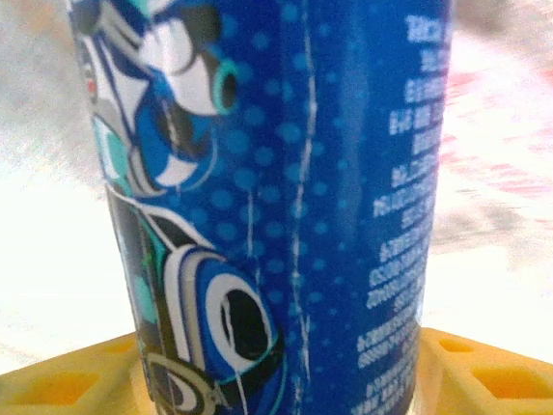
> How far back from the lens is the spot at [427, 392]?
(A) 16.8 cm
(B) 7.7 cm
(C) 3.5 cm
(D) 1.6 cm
B
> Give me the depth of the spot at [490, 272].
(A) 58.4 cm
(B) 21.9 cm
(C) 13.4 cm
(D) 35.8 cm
B
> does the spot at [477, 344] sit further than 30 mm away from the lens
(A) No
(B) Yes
B
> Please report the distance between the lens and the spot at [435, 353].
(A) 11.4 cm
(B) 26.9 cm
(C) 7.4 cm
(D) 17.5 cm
C
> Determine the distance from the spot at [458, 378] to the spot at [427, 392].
1.5 cm
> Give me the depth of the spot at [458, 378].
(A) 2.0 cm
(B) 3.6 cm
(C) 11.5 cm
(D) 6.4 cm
D
